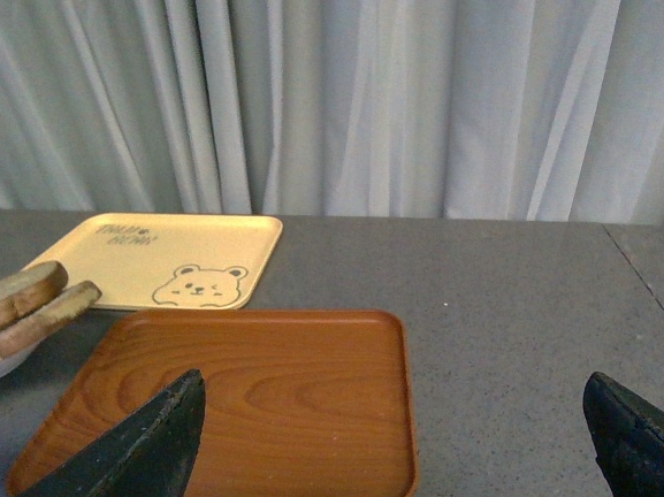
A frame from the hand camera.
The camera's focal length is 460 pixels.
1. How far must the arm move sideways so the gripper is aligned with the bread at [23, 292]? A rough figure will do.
Approximately 29 cm to the left.
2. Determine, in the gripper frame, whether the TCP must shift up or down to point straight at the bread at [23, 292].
Go down.
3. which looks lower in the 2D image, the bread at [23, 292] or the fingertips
The fingertips are lower in the 2D image.
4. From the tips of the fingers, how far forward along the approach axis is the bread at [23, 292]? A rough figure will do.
25 cm more.
